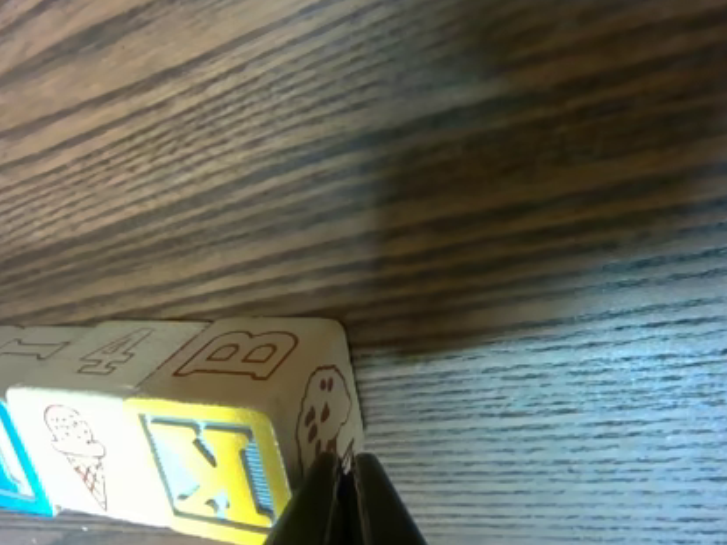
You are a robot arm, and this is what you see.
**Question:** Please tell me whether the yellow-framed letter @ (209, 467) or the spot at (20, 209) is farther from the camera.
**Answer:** the spot at (20, 209)

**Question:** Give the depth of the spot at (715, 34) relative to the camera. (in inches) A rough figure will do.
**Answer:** 3 in

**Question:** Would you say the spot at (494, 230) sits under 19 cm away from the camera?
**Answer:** yes

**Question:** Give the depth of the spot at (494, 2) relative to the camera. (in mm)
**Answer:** 78 mm

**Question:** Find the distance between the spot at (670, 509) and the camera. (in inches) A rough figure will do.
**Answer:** 4 in

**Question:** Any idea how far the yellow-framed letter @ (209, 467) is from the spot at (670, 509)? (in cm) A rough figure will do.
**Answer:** 8 cm

